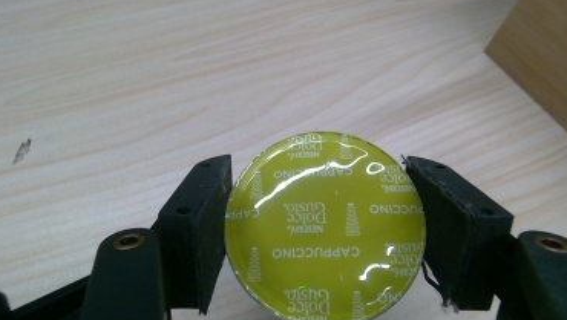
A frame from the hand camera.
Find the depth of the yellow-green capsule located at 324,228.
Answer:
77 millimetres
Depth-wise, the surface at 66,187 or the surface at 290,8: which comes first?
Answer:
the surface at 66,187
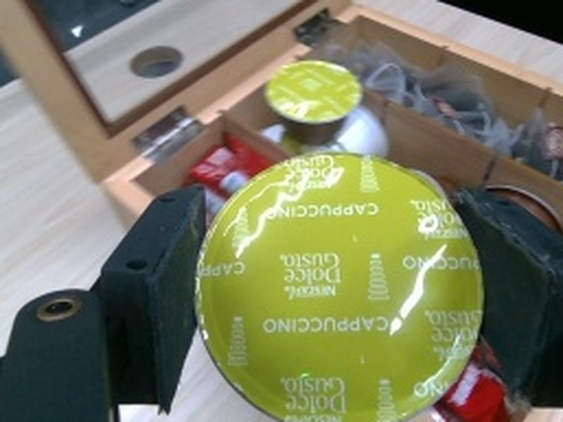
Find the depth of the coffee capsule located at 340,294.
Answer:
77 millimetres
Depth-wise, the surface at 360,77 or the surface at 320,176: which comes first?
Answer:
the surface at 320,176
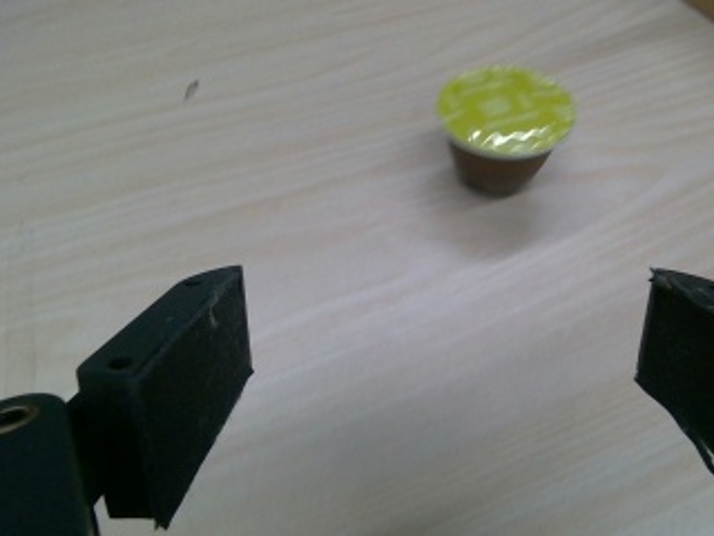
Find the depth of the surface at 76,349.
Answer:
183 millimetres
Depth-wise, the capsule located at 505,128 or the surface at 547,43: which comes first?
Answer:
the capsule located at 505,128
